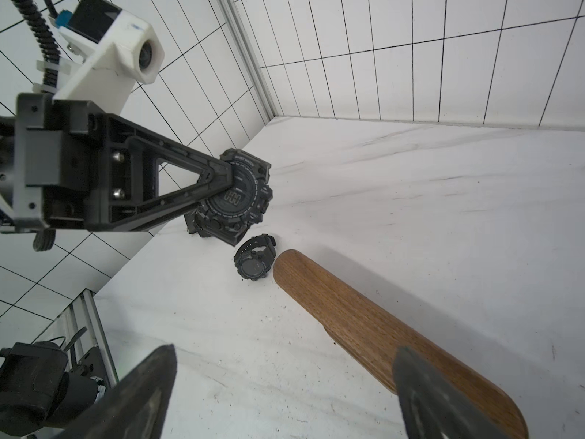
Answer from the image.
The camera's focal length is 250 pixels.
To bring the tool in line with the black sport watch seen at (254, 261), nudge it left.
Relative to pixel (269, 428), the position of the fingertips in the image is higher.
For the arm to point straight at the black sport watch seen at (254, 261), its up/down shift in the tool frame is 15 cm down.
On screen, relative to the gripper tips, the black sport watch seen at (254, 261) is higher.
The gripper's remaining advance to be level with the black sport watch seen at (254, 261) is 27 cm.
